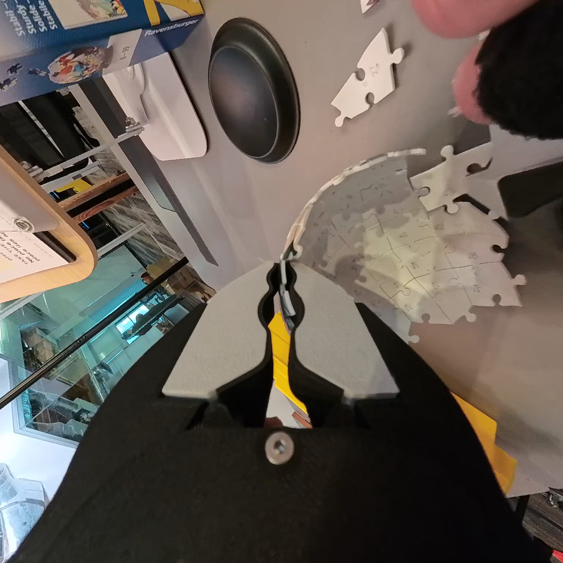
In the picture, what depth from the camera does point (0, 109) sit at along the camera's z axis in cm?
131.5

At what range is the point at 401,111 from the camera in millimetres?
132

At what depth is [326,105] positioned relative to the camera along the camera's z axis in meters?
0.15

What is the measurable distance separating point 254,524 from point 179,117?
325 millimetres

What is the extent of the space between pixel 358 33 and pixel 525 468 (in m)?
0.46

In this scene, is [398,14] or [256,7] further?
[256,7]

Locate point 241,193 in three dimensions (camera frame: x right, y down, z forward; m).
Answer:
(-0.047, -0.105, 0.283)

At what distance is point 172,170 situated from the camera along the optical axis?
14.29 inches

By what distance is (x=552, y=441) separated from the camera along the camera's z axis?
22.6 cm

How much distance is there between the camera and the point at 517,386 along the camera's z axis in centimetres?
20.8

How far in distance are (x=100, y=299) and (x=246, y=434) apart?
18.259 feet

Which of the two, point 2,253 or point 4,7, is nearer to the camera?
point 4,7

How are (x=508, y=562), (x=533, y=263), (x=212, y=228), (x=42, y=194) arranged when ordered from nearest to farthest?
(x=508, y=562) < (x=533, y=263) < (x=42, y=194) < (x=212, y=228)

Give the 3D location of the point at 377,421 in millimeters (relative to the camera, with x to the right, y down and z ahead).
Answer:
(23, 34, 57)

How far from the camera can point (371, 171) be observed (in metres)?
0.12

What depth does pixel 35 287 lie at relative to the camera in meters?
0.27

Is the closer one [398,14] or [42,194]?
[398,14]

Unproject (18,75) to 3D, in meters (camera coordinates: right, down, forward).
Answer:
(-0.139, -0.109, 0.127)

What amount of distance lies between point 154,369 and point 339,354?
0.06 metres

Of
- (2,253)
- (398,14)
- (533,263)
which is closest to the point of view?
(398,14)

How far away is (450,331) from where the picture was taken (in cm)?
21.6

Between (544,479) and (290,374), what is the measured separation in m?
0.41

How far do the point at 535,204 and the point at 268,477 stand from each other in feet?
0.28
